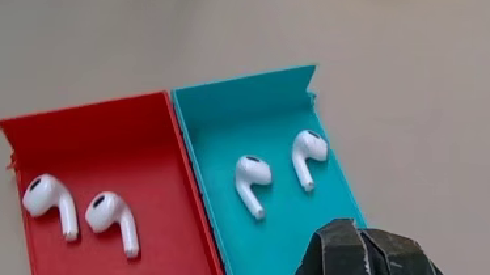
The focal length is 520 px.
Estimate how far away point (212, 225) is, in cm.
21.7
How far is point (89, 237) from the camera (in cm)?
22.9
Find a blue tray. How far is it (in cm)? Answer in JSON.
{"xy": [232, 119], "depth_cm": 26.7}
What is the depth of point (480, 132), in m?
0.289
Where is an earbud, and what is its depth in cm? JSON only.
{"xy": [46, 193], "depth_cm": 22.5}
